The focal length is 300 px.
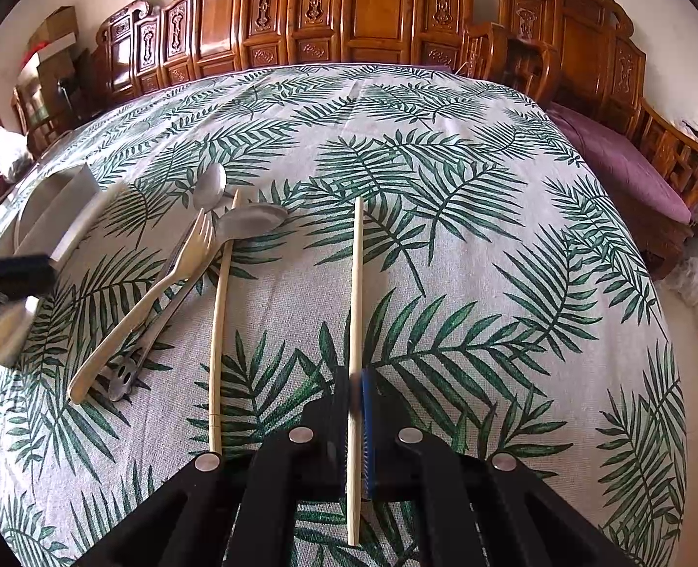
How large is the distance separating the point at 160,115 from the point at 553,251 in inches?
23.70

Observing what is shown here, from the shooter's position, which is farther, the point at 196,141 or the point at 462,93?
the point at 462,93

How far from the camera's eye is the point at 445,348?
0.449ft

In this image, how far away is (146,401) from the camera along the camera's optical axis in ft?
0.395

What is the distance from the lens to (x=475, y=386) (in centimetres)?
12.4

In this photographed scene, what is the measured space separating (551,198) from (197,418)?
302 mm

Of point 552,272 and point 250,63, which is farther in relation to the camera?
point 250,63

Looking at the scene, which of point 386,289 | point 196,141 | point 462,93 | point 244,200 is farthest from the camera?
point 462,93

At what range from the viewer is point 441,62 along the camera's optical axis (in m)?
0.870

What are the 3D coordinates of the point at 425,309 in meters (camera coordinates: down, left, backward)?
(0.013, -0.039, -0.150)

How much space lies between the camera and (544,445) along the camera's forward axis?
0.339ft

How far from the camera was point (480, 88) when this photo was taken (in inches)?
16.36

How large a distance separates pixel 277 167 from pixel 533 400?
0.245 metres

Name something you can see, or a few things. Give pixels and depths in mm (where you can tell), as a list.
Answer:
- purple-cushioned bench (620, 162)
- cream fork (160, 285): 152 mm
- wooden chopstick (356, 290): 154 mm

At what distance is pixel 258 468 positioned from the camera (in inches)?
2.43

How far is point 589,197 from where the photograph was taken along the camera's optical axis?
0.223 meters

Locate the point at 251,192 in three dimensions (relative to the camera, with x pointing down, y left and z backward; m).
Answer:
(-0.070, 0.074, -0.215)

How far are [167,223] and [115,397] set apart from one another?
137 mm
